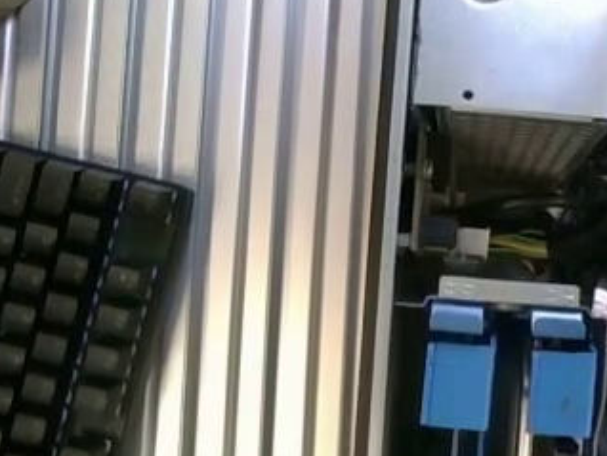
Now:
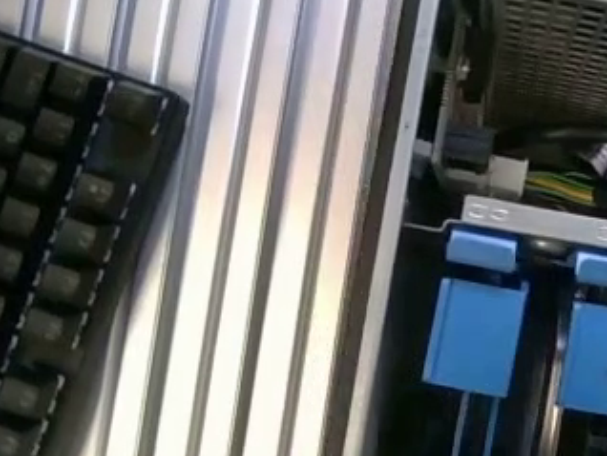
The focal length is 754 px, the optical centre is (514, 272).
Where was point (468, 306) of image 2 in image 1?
[450, 363]
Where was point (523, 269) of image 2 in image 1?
[491, 326]
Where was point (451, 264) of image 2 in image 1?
[434, 332]
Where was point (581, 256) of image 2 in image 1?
[534, 314]
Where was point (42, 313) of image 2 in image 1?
[89, 388]
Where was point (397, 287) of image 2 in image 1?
[394, 353]
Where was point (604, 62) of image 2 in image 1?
[542, 147]
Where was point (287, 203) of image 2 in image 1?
[287, 268]
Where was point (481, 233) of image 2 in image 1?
[455, 305]
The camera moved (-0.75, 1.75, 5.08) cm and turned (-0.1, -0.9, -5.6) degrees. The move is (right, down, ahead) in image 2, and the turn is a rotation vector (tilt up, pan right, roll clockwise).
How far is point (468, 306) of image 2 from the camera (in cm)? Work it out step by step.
Same point in image 1: (450, 363)
Lens distortion: small
With the camera's turn undone = (450, 363) rotated by (0.1, 0.9, 5.6) degrees = (453, 355)
Parallax in y = 355 - 306 = 49 px
Pixels from centre = 355 - 272 = 83 px
Depth = (focal length * move down - pixels from centre * move ahead) / parallax = (754 * 1.75 - 83 * 5.08) / 49 = (1319.5 - 421.64) / 49 = 897.86 / 49 = 18.3 cm
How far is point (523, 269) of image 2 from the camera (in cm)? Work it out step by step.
Same point in image 1: (491, 326)
Lens distortion: small
With the camera's turn undone = (491, 326) rotated by (0.1, 0.9, 5.6) degrees = (498, 323)
Parallax in y = 323 - 269 = 54 px
Pixels from centre = 323 - 272 = 51 px
Depth = (focal length * move down - pixels from centre * move ahead) / parallax = (754 * 1.75 - 51 * 5.08) / 54 = (1319.5 - 259.08) / 54 = 1060.42 / 54 = 19.6 cm
